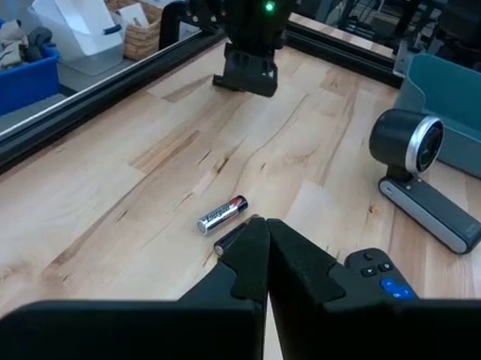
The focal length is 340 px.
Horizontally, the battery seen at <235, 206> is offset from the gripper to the left.
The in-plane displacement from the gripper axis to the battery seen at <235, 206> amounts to 10 mm to the left and 72 mm down.
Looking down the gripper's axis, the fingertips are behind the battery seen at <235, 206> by 173 mm.
